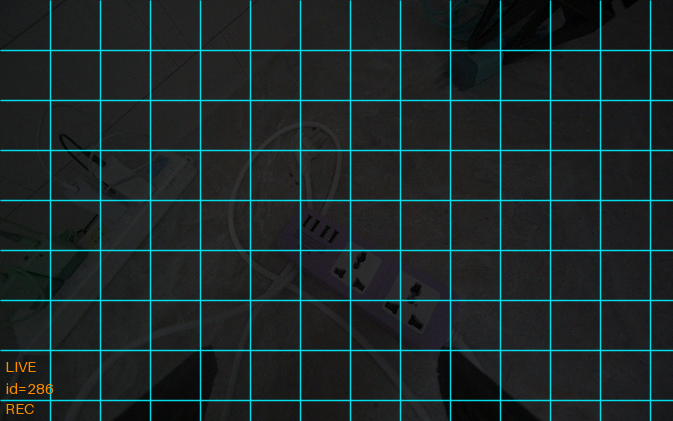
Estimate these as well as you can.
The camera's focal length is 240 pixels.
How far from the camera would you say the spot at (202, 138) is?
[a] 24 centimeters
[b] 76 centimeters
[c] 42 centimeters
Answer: c
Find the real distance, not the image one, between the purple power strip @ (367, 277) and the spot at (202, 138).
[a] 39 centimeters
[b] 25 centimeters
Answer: a
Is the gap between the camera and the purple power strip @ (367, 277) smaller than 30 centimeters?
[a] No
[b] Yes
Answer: b
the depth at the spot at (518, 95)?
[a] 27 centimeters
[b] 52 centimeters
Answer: a
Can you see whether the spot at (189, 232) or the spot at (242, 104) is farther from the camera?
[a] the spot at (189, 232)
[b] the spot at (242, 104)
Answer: b
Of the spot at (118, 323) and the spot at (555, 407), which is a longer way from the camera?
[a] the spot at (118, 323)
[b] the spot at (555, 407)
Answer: a
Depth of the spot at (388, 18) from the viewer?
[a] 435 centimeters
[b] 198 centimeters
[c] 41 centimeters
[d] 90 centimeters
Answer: c
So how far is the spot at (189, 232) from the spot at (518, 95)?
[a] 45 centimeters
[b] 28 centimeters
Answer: a
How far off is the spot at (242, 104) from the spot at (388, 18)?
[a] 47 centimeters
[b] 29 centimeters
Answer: b
